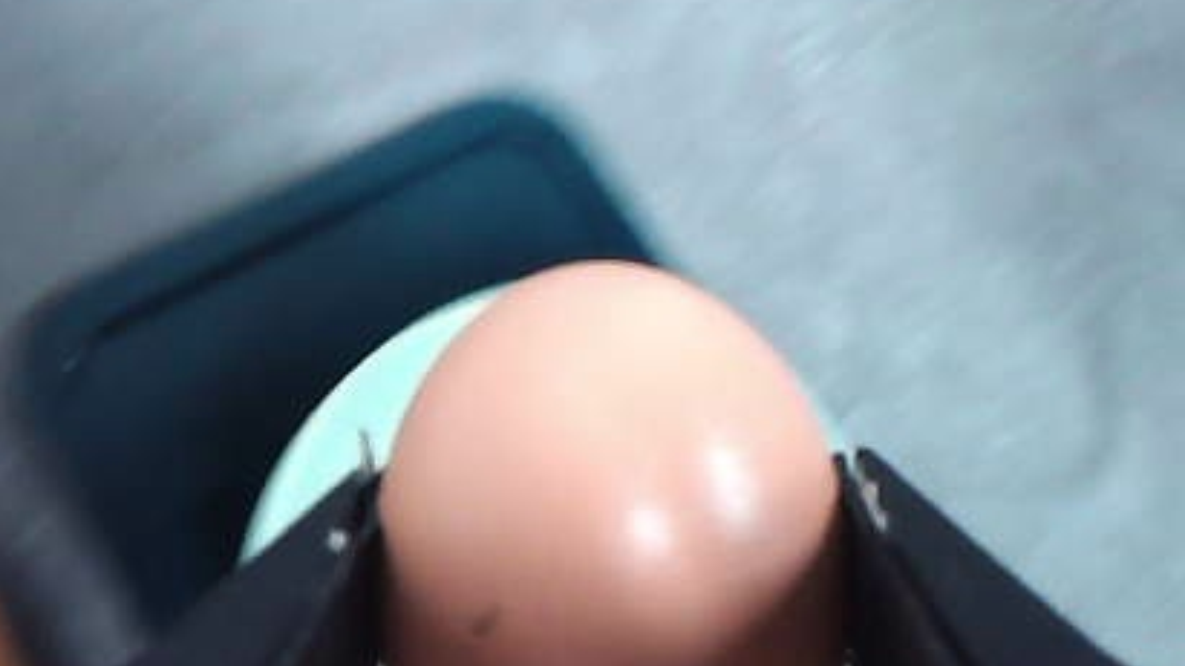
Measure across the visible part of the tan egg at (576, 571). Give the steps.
Actual size ≈ 3.8 cm
Edge pixels: (388, 575), (841, 566)
Size in the image = sqrt((841 - 388)^2 + (575 - 566)^2) = 453 px
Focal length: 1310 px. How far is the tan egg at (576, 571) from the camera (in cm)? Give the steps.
Depth = focal length * actual size / size in the image = 1310 * 3.8 / 453 = 11.0 cm
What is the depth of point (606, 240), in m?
0.38
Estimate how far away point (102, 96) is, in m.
0.37
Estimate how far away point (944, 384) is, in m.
0.39
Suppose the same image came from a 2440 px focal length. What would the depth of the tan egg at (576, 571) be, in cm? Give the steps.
Depth = focal length * actual size / size in the image = 2440 * 3.8 / 453 = 20.5 cm
